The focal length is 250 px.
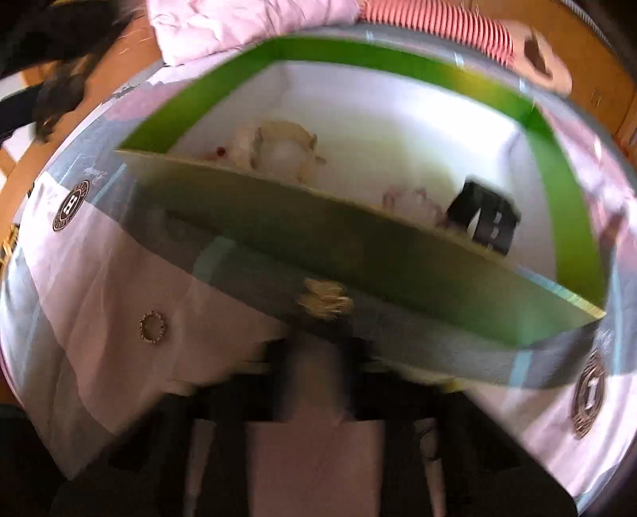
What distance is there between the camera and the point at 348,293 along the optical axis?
13.3 centimetres

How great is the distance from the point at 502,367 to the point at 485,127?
217 millimetres

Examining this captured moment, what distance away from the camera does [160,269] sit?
0.146m

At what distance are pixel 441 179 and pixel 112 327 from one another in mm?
273

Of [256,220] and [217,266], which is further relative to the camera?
[217,266]

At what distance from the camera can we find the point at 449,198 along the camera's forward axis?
15.9cm

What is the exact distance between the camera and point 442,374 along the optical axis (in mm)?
109

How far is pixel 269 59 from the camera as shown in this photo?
19.3 cm

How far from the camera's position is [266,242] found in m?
0.128

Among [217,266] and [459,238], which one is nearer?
[459,238]

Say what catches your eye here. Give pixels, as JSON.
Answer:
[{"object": "small ring", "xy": [153, 327]}]

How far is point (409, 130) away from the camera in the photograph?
195 mm

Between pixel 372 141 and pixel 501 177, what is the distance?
126 millimetres

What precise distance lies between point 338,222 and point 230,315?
8.6 cm

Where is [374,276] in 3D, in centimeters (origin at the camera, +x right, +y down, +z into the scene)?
(2.7, 0.8, 10.8)

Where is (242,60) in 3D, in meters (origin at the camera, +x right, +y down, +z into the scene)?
(-0.067, -0.185, 0.163)

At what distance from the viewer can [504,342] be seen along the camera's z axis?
0.109m
